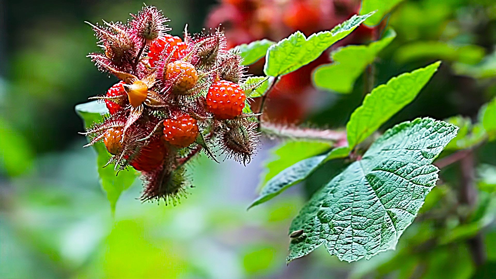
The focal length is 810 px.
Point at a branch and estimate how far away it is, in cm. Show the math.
Location: (303, 133)
Opposite edges: (260, 128), (345, 138)
Size in pixels = √((345 − 260)² + (138 − 128)²) = 86 px
Actual size ≈ 3.0 cm
Distance from the camera = focal length × actual size / size in pixels = 810 × 3.0 / 86 = 28.3 cm
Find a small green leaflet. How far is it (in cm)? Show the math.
Location: (374, 193)
Opposite edges: (288, 260), (453, 125)
Size in pixels = √((453 − 288)² + (260 − 125)²) = 213 px
Actual size ≈ 5.9 cm
Distance from the camera = focal length × actual size / size in pixels = 810 × 5.9 / 213 = 22.4 cm
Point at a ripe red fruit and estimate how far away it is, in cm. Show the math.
Location: (225, 100)
Opposite edges: (210, 87), (241, 112)
Size in pixels = √((241 − 210)² + (112 − 87)²) = 40 px
Actual size ≈ 1.1 cm
Distance from the camera = focal length × actual size / size in pixels = 810 × 1.1 / 40 = 22.3 cm
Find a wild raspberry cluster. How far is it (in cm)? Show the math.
Location: (170, 101)
Opposite edges: (134, 15), (189, 185)
Size in pixels = √((189 − 134)² + (185 − 15)²) = 179 px
Actual size ≈ 4.9 cm
Distance from the camera = focal length × actual size / size in pixels = 810 × 4.9 / 179 = 22.2 cm
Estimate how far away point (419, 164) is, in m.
0.22
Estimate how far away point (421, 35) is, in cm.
37.0
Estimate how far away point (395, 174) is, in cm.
22.3
